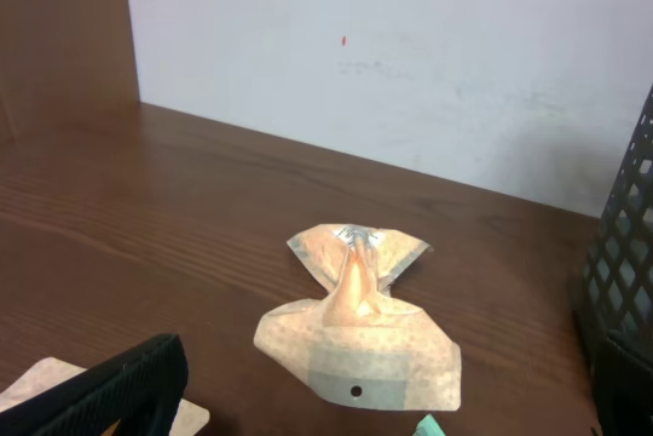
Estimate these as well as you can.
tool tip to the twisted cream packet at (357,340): 17.4 centimetres
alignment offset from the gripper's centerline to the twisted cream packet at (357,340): left 0.9 centimetres; down 11.6 centimetres
